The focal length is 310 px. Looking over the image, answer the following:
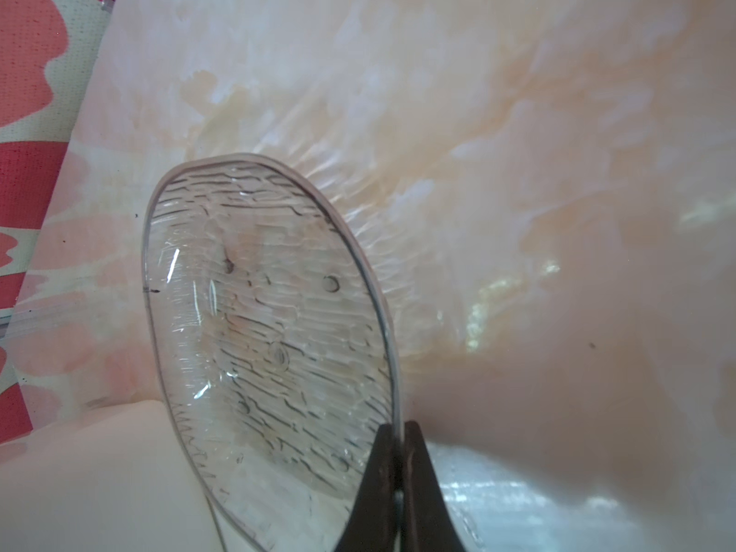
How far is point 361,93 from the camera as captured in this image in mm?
91

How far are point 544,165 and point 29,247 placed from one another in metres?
0.519

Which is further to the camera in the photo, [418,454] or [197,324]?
[197,324]

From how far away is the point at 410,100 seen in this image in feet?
0.271

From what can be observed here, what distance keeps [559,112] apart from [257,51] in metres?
0.106

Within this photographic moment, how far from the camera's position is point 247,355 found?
14.4 centimetres

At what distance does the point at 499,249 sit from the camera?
7.5 centimetres

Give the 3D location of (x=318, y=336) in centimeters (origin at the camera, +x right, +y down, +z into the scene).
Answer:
(-1.8, 2.0, 11.6)

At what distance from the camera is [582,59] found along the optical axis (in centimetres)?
5.9

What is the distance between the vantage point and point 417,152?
84 mm

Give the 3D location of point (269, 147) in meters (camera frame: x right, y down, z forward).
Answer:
(-0.036, -0.045, 0.118)

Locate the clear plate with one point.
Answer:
(266,334)

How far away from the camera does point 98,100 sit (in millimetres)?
206

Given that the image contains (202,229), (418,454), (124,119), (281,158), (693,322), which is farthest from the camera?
(124,119)

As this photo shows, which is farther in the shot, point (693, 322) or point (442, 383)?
point (442, 383)

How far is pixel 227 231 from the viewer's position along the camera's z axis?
137mm

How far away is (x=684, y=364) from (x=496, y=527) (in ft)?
0.217

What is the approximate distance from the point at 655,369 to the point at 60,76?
1.267 feet
